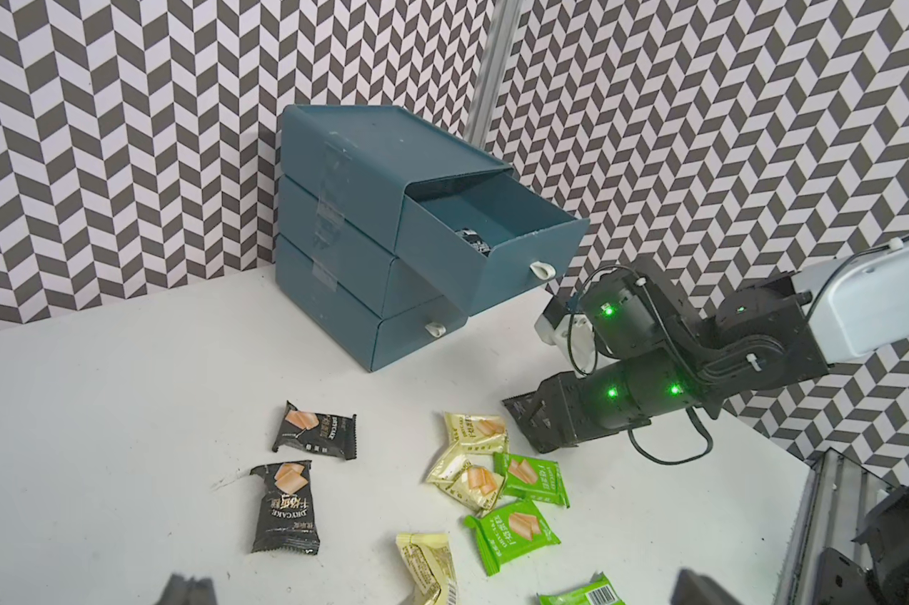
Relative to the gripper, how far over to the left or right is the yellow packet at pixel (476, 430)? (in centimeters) right: 7.1
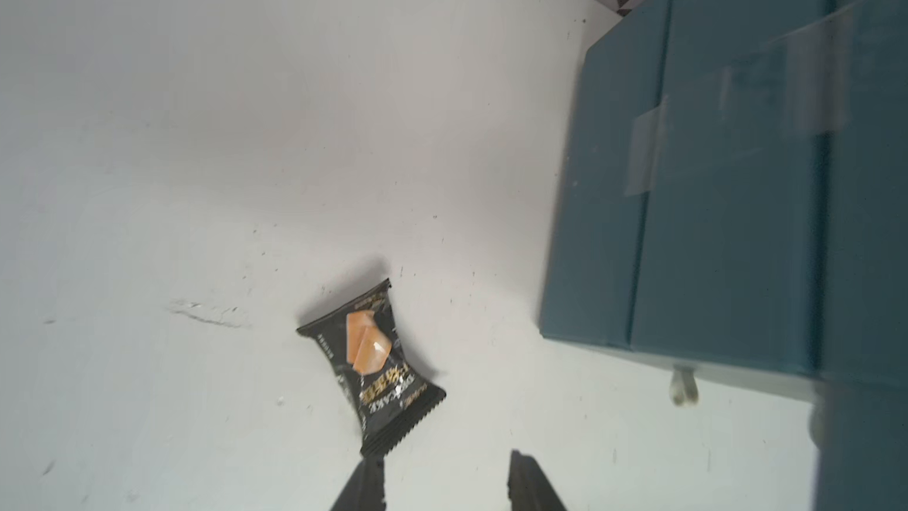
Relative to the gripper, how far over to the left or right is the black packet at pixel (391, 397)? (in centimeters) left: 1.7
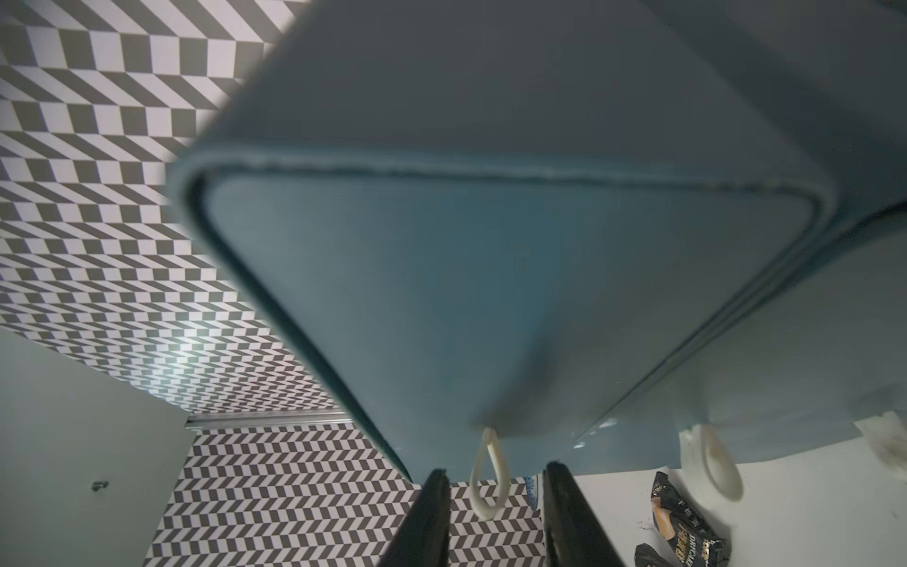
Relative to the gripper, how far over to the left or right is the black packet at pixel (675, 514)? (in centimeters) right: 16.2
